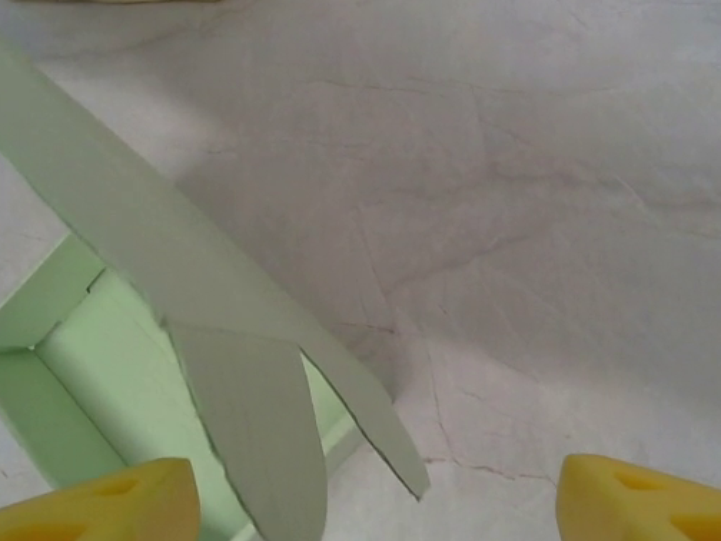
est. distance the surface at (671,145) to the surface at (146,75) (inches) = 10
depth of the surface at (301,239) (inches) = 10
camera depth of the surface at (89,441) (inches) = 10
